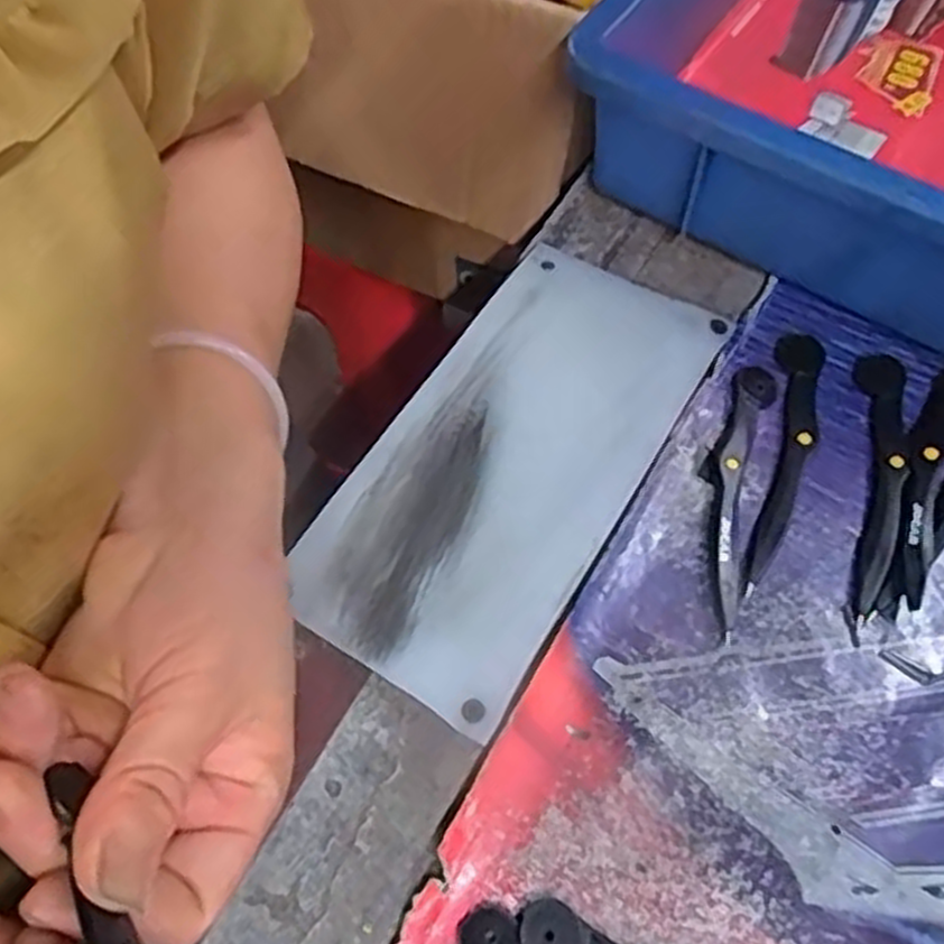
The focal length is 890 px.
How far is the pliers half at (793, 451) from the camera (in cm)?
34.5
